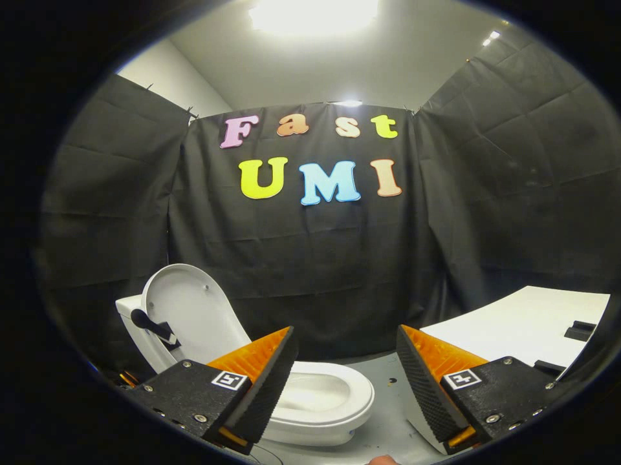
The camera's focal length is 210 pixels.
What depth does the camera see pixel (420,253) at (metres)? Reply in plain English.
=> In this image, the depth of pixel (420,253) is roughly 1.123 m.
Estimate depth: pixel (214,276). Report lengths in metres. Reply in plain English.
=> The camera sees pixel (214,276) at a depth of 1.177 m.
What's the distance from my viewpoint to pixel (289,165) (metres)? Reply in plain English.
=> Looking through the camera, pixel (289,165) is about 1.322 m away.
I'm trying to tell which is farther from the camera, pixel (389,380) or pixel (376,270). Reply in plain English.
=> Seen from the camera, of pixel (389,380) and pixel (376,270) the further one is pixel (376,270).
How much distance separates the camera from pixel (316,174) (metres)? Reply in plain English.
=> The photo places pixel (316,174) at a depth of 1.294 m.
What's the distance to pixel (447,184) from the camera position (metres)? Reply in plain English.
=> The z-distance from the camera to pixel (447,184) is 0.959 m.
